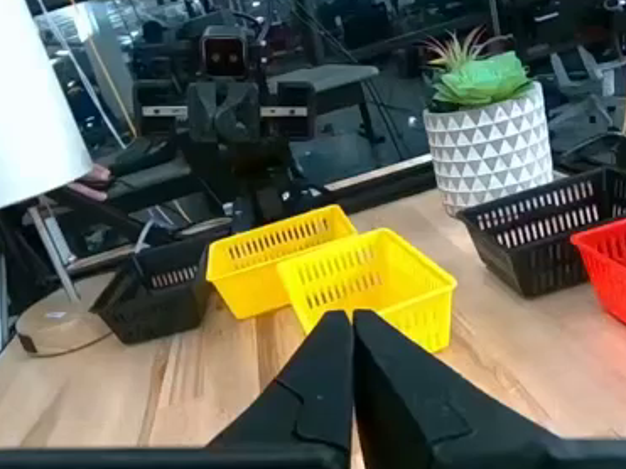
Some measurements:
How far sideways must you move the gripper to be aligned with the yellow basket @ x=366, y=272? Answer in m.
right by 0.05 m
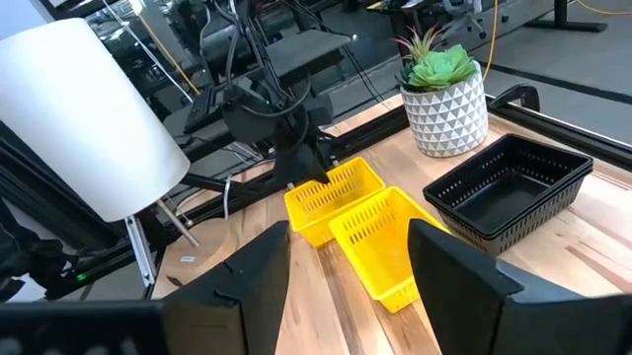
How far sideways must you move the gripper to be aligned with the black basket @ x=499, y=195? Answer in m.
right by 0.24 m
